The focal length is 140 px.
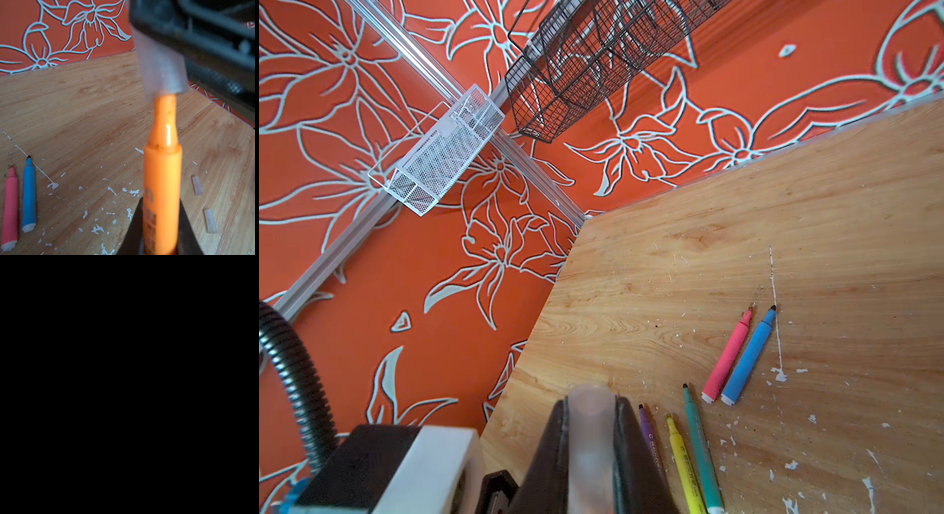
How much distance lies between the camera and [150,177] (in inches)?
2.07

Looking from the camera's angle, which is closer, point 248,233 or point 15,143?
point 248,233

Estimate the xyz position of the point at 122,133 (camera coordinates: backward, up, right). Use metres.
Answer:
(-0.377, -0.014, -0.008)

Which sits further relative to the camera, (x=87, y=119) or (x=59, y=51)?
(x=59, y=51)

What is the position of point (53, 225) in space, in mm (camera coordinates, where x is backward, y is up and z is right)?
(-255, -141, -109)

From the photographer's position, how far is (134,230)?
6.3 cm

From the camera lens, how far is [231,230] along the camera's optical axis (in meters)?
0.247

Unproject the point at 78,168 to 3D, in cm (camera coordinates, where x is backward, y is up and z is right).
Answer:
(-31.5, -7.5, -9.3)

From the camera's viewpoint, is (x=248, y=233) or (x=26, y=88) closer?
(x=248, y=233)

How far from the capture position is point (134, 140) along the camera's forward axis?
367mm

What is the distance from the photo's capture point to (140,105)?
45.5 cm

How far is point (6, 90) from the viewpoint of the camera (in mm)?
442

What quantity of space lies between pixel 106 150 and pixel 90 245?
15.9 cm

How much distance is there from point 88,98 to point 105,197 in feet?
0.901

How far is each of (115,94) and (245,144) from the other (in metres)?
0.437

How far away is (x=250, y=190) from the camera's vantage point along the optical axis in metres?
0.296

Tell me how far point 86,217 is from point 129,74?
45.5 cm

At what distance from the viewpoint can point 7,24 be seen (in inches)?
17.52

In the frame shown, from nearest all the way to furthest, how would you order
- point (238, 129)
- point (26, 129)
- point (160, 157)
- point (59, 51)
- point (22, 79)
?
point (160, 157) < point (26, 129) < point (238, 129) < point (22, 79) < point (59, 51)

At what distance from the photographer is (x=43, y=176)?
303mm

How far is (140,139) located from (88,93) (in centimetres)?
21.9

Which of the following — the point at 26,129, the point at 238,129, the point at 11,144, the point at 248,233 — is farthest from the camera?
the point at 238,129

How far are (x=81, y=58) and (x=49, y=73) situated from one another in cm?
15.9
